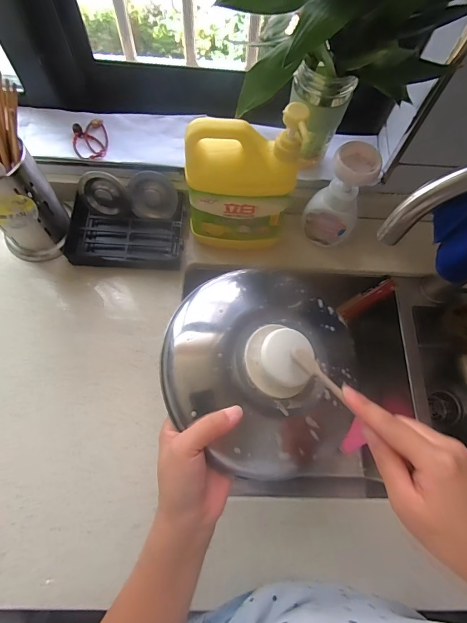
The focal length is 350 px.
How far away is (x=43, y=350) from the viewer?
52.6 centimetres

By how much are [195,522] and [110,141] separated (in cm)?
56.5

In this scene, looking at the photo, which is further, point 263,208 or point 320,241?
point 320,241

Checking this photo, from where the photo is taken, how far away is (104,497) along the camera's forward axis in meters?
0.460

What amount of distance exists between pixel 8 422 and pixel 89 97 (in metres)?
0.538

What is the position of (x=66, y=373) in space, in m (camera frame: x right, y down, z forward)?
(-0.247, 0.091, 0.513)

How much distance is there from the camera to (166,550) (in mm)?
265

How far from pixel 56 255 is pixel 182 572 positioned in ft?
1.726

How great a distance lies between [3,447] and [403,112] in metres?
0.771

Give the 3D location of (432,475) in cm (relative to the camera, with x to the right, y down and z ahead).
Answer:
(13.2, 10.9, 23.1)

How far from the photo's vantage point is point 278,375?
0.297 meters

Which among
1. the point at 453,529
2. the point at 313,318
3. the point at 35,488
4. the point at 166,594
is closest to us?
the point at 453,529

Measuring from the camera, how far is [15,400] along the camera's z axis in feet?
1.641

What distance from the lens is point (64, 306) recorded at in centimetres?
55.6

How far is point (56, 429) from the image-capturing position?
48.7 cm

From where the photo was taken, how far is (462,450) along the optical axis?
24.5cm

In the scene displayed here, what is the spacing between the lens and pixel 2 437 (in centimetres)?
48.5

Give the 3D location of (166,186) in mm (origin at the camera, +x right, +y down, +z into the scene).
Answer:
(-109, -204, 568)

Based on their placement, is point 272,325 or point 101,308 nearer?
point 272,325

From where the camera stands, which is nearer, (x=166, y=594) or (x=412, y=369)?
(x=166, y=594)

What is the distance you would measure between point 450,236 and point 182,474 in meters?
0.373

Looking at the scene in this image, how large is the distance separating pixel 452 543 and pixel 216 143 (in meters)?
0.434

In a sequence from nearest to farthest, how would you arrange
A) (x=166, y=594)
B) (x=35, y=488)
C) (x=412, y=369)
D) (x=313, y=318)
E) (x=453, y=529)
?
(x=453, y=529) → (x=166, y=594) → (x=313, y=318) → (x=35, y=488) → (x=412, y=369)
